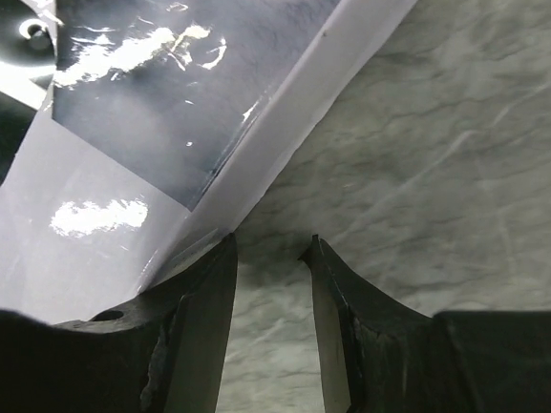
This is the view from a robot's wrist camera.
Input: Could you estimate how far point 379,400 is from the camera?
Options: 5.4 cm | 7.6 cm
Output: 5.4 cm
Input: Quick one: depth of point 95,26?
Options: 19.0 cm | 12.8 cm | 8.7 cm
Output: 12.8 cm
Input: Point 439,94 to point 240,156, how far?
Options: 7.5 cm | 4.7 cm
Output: 7.5 cm
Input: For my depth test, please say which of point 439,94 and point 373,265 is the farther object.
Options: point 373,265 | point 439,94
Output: point 373,265
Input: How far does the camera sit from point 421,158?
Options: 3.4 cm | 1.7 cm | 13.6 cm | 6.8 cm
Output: 13.6 cm
